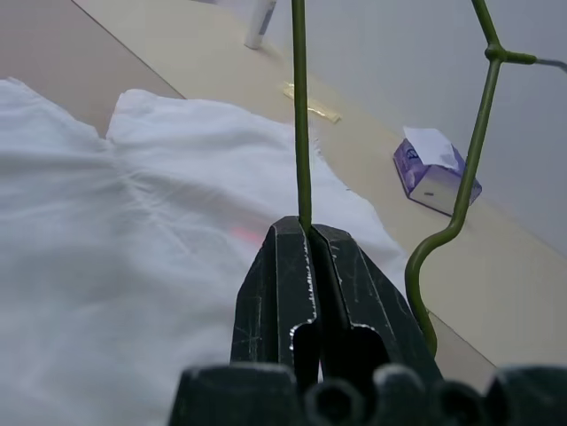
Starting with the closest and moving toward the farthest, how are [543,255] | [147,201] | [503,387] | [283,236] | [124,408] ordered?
[503,387] < [283,236] < [124,408] < [147,201] < [543,255]

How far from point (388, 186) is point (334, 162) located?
8.8 centimetres

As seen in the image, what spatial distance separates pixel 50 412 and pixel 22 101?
290 mm

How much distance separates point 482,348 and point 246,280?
357 millimetres

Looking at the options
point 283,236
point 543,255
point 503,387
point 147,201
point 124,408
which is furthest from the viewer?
point 543,255

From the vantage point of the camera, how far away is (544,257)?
1.862 ft

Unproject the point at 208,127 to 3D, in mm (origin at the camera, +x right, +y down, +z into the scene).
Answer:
(-82, -97, 410)

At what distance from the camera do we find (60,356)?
18.4 cm

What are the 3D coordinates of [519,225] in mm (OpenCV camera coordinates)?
(406, 26, 583)

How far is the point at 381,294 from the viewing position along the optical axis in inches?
2.54

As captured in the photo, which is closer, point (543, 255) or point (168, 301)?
point (168, 301)

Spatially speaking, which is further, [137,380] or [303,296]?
[137,380]

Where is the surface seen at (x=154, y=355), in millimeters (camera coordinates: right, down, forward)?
(-72, 84, 201)

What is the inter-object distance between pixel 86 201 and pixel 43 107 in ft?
0.44

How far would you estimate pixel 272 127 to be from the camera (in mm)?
465

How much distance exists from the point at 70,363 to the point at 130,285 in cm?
5.7

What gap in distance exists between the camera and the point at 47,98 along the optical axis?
353 mm

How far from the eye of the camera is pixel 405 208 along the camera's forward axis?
487 mm

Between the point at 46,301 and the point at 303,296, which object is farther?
the point at 46,301

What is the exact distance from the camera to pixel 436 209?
508 mm

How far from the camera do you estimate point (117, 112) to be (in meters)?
0.38

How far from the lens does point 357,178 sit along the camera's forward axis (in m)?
0.50

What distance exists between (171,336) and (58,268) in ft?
0.28
